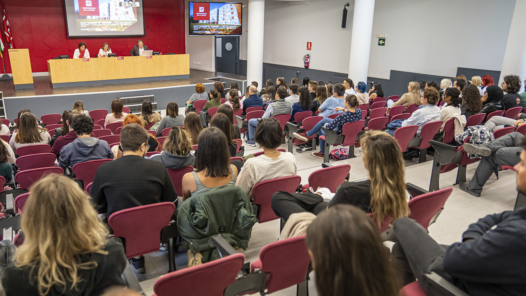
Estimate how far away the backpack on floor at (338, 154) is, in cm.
589.5
